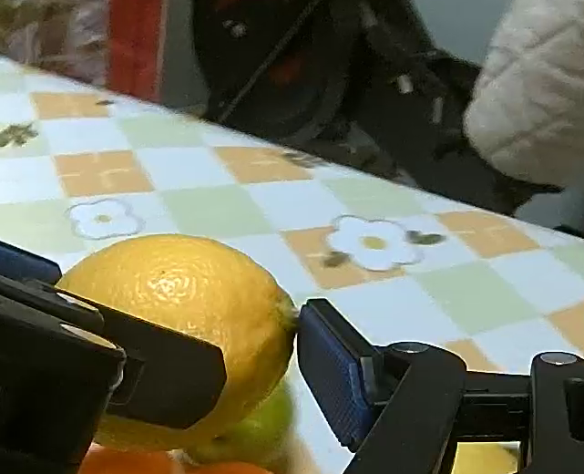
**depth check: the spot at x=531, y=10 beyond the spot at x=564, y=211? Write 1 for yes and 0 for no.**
0

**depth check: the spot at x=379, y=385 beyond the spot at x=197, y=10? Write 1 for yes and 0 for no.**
0

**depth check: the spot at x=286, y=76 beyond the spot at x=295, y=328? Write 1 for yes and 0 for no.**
1

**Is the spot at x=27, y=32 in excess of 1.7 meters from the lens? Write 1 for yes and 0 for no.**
0

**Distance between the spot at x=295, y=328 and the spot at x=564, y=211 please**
1.122 meters.

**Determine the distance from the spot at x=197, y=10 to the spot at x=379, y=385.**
1.435 meters.

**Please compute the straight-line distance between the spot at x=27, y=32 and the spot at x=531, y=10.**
0.754 meters.

